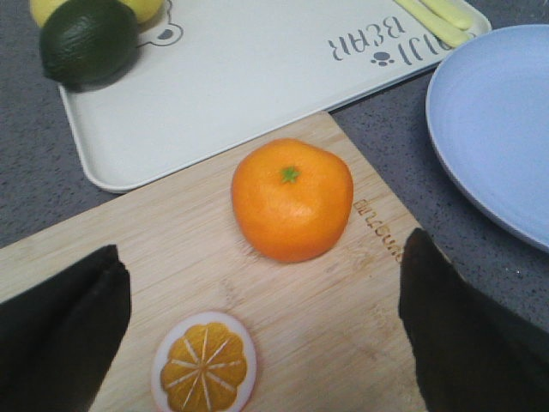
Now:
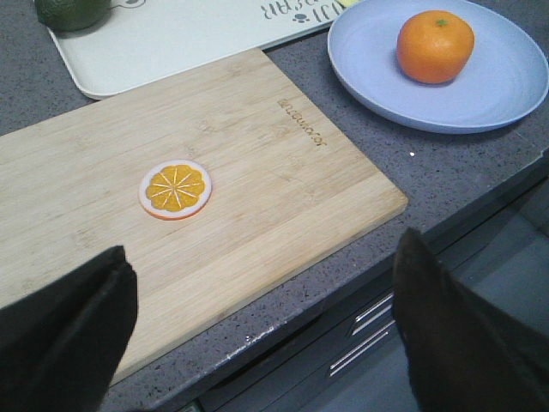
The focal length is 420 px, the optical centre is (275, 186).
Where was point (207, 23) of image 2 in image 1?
[258, 68]
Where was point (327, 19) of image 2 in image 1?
[419, 60]
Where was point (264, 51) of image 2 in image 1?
[332, 112]
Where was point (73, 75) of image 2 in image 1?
[82, 153]
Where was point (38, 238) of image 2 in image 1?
out of view
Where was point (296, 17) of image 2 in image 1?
[376, 57]
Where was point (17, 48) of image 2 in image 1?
[20, 106]
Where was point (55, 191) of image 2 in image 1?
hidden
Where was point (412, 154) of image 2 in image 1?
out of view
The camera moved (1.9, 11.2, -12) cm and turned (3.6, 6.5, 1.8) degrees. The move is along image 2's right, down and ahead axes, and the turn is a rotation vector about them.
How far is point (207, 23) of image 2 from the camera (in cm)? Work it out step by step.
In image 1: (258, 68)
Lens distortion: small
With the camera's turn undone = (258, 68) rotated by (-3.6, -6.5, -1.8) degrees = (207, 96)
Shift in y = 96 - 23 = 73 px
Pixels from centre = 96 - 186 = -90 px
Depth = (focal length · move down - pixels from centre · move ahead) / shift = (420 · 11.2 - (-90) · (-12)) / 73 = (4704 - 1080) / 73 = 3624 / 73 = 49.6 cm
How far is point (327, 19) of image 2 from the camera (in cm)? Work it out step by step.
In image 1: (419, 60)
Lens distortion: small
With the camera's turn undone = (419, 60) rotated by (-3.6, -6.5, -1.8) degrees = (362, 88)
Shift in y = 88 - 19 = 69 px
Pixels from centre = 88 - 186 = -98 px
Depth = (focal length · move down - pixels from centre · move ahead) / shift = (420 · 11.2 - (-98) · (-12)) / 69 = (4704 - 1176) / 69 = 3528 / 69 = 51.1 cm
